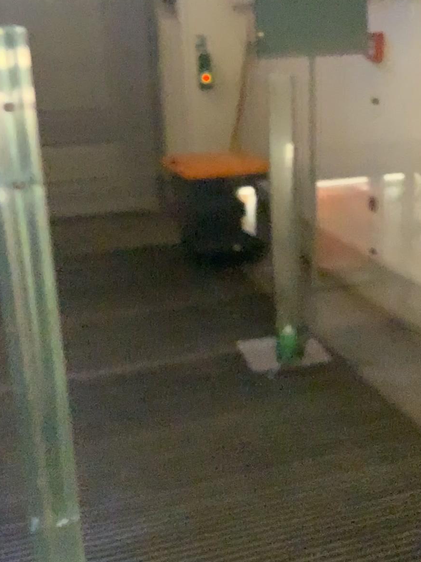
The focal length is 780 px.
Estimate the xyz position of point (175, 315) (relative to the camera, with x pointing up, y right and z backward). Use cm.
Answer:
(-20, -20, -446)

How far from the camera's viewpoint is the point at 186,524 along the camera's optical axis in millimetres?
2548

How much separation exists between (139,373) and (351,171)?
1726 mm

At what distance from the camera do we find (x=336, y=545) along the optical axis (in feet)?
7.88

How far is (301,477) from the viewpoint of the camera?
2788 mm

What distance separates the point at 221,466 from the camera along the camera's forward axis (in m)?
2.89

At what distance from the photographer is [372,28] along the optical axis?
13.1ft

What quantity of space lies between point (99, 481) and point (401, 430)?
3.93 ft

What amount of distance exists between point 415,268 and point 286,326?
735 millimetres

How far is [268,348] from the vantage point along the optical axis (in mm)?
3717

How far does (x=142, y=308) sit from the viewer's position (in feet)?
15.1

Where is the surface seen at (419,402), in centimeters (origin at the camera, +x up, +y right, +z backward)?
(-52, 90, -329)

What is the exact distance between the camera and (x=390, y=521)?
2.51m

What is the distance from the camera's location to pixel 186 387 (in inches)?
140

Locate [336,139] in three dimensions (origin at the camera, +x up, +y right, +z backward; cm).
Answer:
(83, 74, -453)
